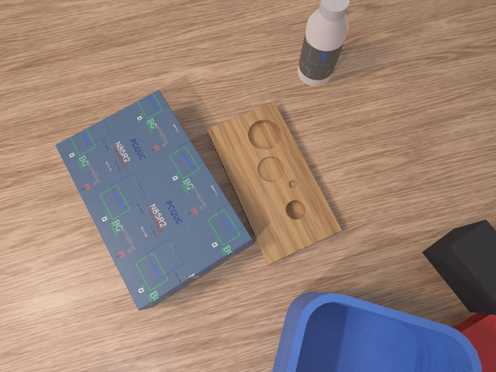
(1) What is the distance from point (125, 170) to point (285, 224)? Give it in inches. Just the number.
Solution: 8
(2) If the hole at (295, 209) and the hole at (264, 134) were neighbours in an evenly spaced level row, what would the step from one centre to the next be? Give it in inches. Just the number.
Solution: 4
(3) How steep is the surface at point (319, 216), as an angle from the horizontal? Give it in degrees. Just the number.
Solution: 0
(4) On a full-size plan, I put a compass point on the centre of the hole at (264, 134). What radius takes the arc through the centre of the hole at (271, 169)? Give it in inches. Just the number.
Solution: 2
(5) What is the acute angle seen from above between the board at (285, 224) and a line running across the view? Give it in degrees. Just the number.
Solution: 66
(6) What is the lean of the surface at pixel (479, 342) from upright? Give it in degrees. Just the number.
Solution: 90
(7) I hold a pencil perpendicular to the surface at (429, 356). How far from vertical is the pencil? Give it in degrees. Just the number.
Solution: 90
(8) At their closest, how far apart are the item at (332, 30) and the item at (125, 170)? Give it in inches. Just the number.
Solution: 7
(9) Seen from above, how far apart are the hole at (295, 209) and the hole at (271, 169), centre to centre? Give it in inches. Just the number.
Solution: 2
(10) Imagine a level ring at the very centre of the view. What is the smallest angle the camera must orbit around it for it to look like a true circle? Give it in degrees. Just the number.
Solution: 16
